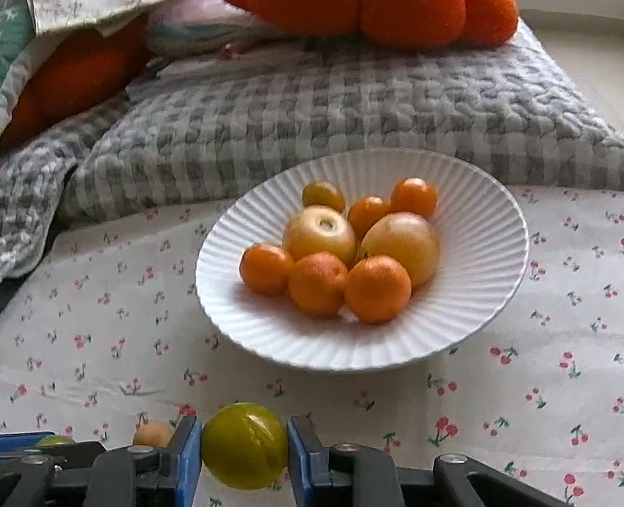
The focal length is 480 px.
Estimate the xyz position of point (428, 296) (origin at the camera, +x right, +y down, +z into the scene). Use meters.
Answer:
(0.071, 0.025, 0.286)

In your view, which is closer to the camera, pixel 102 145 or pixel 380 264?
pixel 380 264

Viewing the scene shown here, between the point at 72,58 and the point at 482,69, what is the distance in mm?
528

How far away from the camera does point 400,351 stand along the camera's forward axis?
233mm

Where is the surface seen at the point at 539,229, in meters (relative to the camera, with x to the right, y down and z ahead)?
(0.174, -0.022, 0.341)

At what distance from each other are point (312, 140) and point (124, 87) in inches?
16.12

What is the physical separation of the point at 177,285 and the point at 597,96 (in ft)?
5.054

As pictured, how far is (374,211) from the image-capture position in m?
0.326

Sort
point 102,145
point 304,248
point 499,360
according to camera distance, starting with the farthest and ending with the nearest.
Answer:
point 102,145 → point 304,248 → point 499,360

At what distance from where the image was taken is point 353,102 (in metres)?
0.423

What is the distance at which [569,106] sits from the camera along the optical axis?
1.246ft

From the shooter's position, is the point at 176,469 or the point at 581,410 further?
the point at 581,410

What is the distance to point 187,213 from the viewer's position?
447 millimetres

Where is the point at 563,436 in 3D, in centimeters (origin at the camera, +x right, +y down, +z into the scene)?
(13.8, 9.1, 21.9)

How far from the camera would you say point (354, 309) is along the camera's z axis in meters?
0.273

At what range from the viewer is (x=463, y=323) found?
23.9 cm

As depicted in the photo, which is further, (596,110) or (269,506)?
(596,110)

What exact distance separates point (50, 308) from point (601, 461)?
0.434 metres

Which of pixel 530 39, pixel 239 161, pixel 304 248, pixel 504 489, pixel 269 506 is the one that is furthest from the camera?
pixel 530 39

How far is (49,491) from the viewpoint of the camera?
0.072 meters

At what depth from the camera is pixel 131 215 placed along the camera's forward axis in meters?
0.470

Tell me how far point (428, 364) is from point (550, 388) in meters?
0.075

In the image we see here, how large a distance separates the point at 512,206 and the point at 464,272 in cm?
5.7
